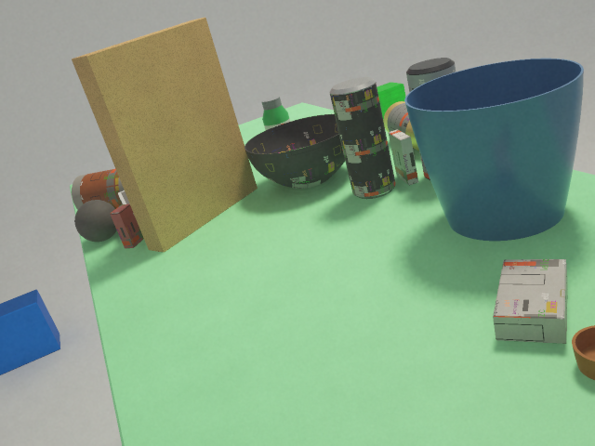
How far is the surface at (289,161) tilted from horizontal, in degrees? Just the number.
81
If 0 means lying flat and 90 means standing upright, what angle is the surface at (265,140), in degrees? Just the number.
82
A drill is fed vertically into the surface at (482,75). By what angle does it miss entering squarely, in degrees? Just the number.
86
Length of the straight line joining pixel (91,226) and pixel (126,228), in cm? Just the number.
6.0
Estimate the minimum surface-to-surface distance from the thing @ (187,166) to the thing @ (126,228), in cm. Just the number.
3.1
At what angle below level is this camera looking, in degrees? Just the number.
23
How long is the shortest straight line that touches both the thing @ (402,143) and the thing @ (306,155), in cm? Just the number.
5.3
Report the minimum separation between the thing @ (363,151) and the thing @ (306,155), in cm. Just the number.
2.1
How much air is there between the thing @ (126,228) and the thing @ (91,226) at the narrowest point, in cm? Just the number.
3.0
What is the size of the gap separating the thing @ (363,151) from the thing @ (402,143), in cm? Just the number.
1.1
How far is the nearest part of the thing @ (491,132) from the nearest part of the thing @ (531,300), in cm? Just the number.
6.3
